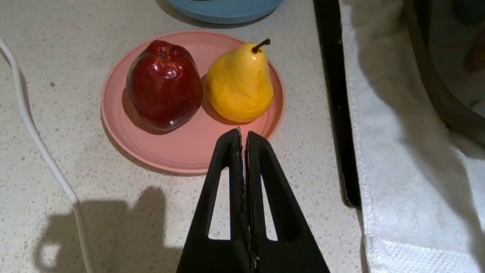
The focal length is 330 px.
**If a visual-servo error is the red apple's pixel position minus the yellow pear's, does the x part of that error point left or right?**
Left

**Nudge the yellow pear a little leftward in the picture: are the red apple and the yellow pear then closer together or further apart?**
Closer together

